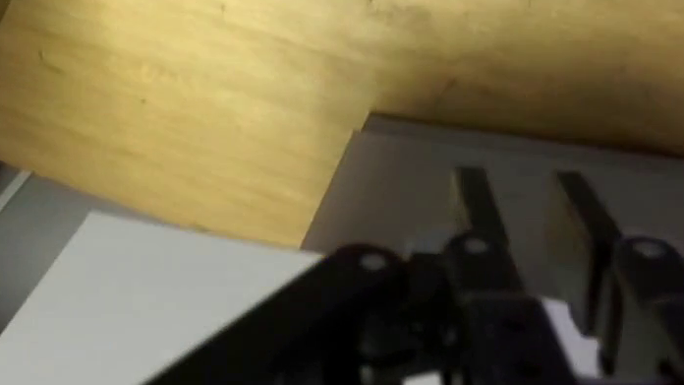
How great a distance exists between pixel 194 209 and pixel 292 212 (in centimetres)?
13.2

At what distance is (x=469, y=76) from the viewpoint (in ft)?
2.01

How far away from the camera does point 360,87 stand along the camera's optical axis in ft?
2.13

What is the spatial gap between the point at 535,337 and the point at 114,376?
0.26 meters

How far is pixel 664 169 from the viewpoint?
634mm

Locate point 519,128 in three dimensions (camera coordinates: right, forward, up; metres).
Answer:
(0.162, 0.648, 0.058)

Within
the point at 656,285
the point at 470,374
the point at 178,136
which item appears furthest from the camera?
the point at 178,136

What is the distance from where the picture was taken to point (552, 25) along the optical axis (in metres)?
0.56

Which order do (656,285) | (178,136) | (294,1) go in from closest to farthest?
(656,285), (294,1), (178,136)

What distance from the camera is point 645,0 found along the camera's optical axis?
1.738 ft

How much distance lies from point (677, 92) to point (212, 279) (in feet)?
1.44

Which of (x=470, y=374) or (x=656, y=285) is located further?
(x=656, y=285)

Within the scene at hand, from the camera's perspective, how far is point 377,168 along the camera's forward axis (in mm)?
637

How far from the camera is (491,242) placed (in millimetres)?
131

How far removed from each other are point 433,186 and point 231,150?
0.817 ft

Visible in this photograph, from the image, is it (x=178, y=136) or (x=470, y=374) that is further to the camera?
(x=178, y=136)

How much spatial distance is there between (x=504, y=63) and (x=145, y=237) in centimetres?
35.3

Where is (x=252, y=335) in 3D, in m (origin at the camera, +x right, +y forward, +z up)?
(-0.013, 0.105, -0.020)

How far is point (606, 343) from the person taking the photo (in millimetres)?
134

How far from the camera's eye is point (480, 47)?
58.6 centimetres

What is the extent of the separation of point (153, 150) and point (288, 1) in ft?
0.95

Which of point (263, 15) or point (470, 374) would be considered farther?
point (263, 15)

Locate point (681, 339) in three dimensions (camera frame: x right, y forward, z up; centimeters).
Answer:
(4.6, 9.6, -2.0)
